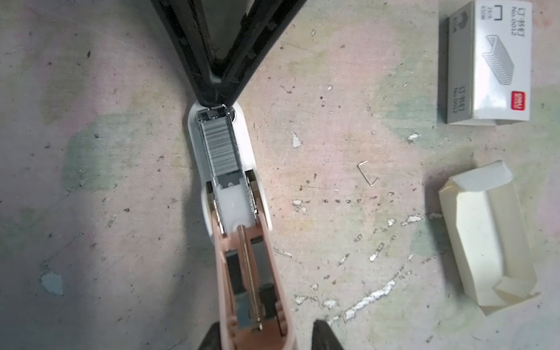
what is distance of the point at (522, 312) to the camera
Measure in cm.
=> 16 cm
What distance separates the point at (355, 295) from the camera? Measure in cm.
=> 15 cm
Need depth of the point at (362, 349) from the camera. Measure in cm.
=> 15 cm
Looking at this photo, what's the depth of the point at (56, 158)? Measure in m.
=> 0.13 m
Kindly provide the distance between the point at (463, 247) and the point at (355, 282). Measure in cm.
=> 5 cm
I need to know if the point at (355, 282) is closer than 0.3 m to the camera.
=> Yes
